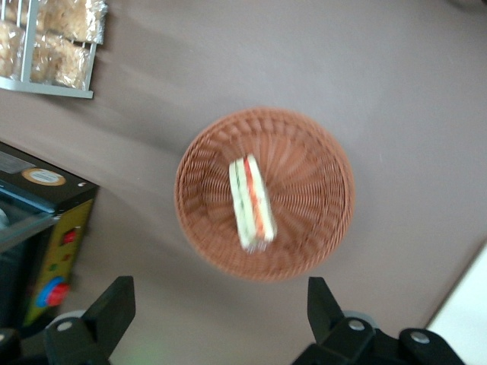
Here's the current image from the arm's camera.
<question>Hey, the gripper's getting a bit close to the sandwich — which way should it scoot sideways to line up?</question>
<answer>Right</answer>
<question>Does the basket at (312, 182) fall inside a 180 mm radius around the gripper's fingertips? Write 1 for yes and 0 for no.</question>
<answer>0</answer>
